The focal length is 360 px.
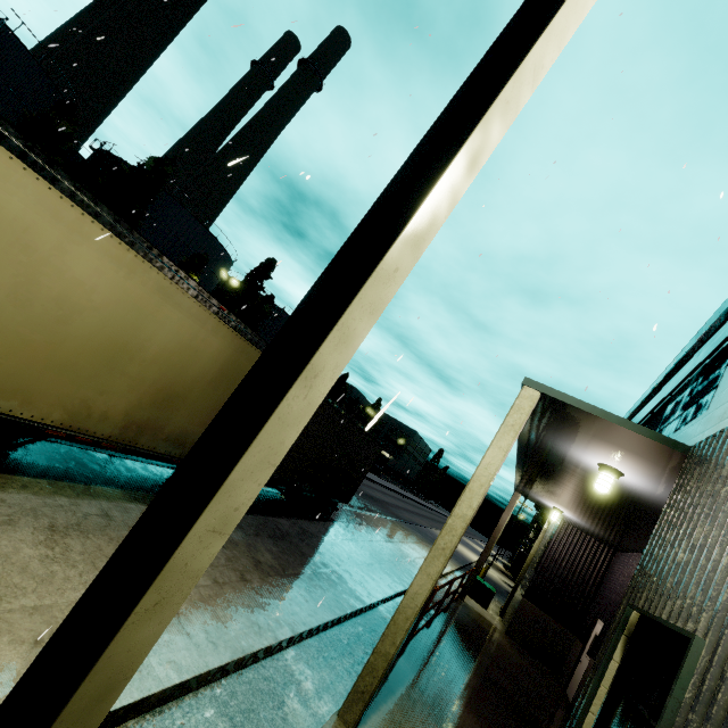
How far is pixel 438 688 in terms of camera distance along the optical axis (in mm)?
6668

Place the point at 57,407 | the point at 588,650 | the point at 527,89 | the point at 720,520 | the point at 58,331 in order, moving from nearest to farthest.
the point at 527,89 < the point at 720,520 < the point at 58,331 < the point at 57,407 < the point at 588,650

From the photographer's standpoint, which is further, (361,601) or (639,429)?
(361,601)

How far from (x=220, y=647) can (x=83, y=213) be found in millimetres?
5455

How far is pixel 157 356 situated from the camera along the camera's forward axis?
5617 mm

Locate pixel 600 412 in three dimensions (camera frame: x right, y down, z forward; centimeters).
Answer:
(313, 64, 483)

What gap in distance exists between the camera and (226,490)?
100 cm

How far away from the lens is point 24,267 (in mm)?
3975

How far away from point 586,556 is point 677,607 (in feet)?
46.0

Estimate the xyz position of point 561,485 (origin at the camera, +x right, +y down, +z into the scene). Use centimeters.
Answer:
(517, 317, 954)

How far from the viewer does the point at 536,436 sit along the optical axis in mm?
7145

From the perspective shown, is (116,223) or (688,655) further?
(116,223)

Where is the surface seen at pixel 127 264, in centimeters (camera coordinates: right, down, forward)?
(-309, -130, 476)

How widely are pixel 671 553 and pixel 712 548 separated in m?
0.77

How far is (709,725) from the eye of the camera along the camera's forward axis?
1905 millimetres

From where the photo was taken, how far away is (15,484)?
195 inches

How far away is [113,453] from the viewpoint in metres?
7.61

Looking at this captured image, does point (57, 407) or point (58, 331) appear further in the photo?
point (57, 407)

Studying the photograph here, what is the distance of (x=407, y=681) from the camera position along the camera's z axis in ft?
20.4

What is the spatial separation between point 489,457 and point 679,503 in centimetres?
201

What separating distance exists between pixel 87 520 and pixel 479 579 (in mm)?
17647

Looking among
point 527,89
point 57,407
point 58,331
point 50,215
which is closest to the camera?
point 527,89

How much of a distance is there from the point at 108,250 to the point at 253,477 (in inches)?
189
